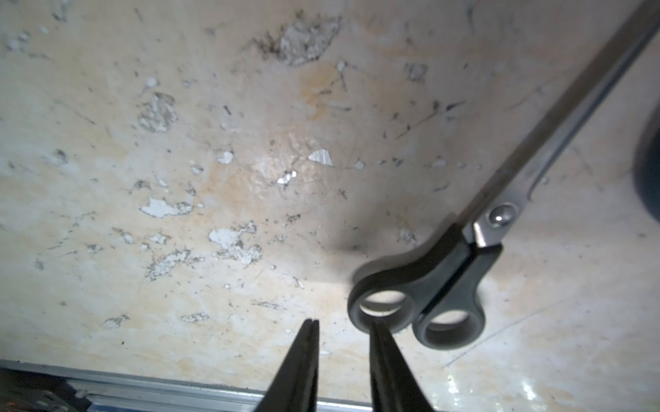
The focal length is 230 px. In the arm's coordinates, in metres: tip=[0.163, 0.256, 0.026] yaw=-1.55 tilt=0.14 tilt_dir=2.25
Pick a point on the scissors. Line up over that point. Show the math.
Scissors: at (438, 281)
Going straight down, the gripper lands at: (341, 292)
Error right in the picture ~ 0.038 m
Error up in the picture ~ 0.021 m
Picture right, in the arm's axes = (cos(yaw), sin(yaw)) = (cos(-1.55), sin(-1.55)) = (0.021, -1.000)
Picture up, in the arm's axes = (-sin(yaw), cos(yaw)) = (1.000, 0.021)
Move = error right * picture right + error up * picture up = 0.038 * (0.021, -1.000) + 0.021 * (1.000, 0.021) = (0.022, -0.038) m
New position = tip + move = (0.163, 0.256) + (0.022, -0.038) = (0.185, 0.218) m
Length of the move = sqrt(0.022**2 + (-0.038)**2) = 0.044 m
Lined up to begin with (within 0.02 m)? 0.044 >= 0.02, so no
